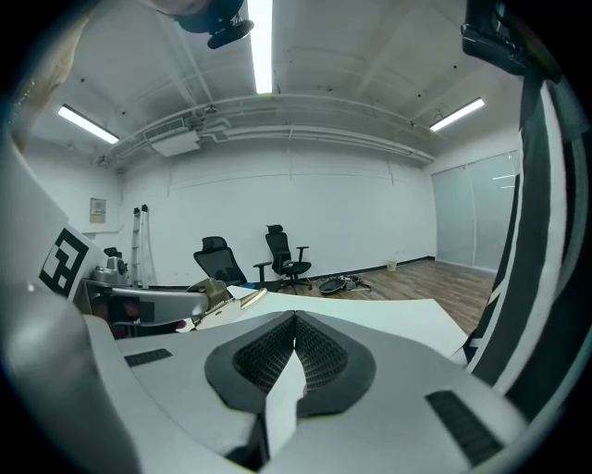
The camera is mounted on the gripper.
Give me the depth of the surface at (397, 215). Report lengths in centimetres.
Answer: Somewhere near 283.4 cm.
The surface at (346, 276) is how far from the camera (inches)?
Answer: I'd say 102.0 in.
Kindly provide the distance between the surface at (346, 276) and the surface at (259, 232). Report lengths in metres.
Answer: They're about 1.845 m apart.
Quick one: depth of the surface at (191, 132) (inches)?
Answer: Roughly 62.8 in.
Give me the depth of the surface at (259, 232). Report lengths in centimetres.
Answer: Maybe 248.1 cm.
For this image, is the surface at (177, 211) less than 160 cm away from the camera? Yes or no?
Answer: No.
